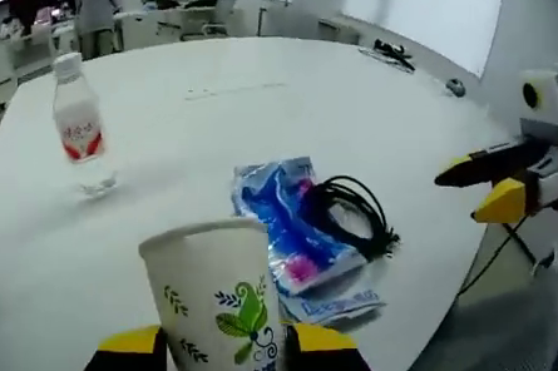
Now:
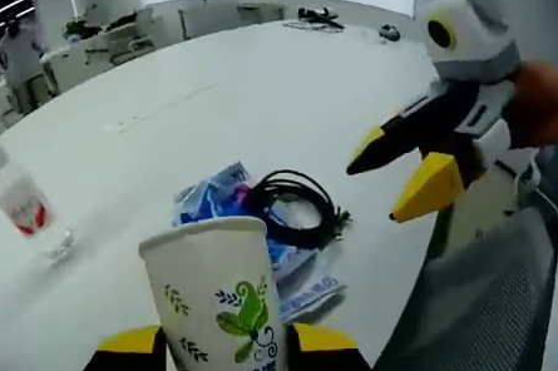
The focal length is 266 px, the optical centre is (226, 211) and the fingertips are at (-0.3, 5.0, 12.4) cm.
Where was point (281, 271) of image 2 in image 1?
[333, 269]
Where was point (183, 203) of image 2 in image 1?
[247, 177]
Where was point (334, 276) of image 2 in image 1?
[375, 291]
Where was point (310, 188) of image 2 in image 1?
[367, 202]
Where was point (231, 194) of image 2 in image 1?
[295, 185]
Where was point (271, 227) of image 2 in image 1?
[328, 227]
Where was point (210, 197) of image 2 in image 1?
[277, 178]
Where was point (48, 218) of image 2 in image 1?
[99, 150]
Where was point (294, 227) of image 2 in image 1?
[349, 232]
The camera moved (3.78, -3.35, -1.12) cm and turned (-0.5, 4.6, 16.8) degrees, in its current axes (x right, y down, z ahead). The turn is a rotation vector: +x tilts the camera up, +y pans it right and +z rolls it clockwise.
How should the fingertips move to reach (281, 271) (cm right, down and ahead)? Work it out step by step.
In image 1: (333, 269)
Lens distortion: too large to triangulate
Depth by eye ≈ 23.9 cm
Right of the camera ≈ 5.1 cm
Down from the camera ≈ 5.6 cm
From the fingertips = (right, down, depth) - fingertips = (5.1, 5.6, 23.9) - (-0.3, 5.0, 12.4) = (5.4, 0.6, 11.5) cm
Is that point where the fingertips would close? no
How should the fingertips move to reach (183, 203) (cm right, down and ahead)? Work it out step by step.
In image 1: (247, 177)
Lens distortion: small
Without the rotation = (247, 177) rotated by (0.5, -4.6, -16.8) degrees = (215, 173)
Parallax in x = 215 - 183 = 32 px
Pixels from centre = 215 - 226 = -11 px
Depth = (focal length · move right - pixels from centre · move ahead) / parallax = (266 · 3.78 - (-11) · (-1.12)) / 32 = (1005.48 - 12.32) / 32 = 993.16 / 32 = 31.0 cm
Right of the camera = (x - centre x) · depth / focal length = (183 - 226) · 31.0 / 266 = -5.0 cm
Down from the camera = (y - centre y) · depth / focal length = (203 - 211) · 31.0 / 266 = -0.9 cm
From the fingertips = (right, down, depth) - fingertips = (-5.0, -0.9, 31.0) - (-0.3, 5.0, 12.4) = (-4.7, -5.9, 18.6) cm
Is that point where the fingertips would close? no
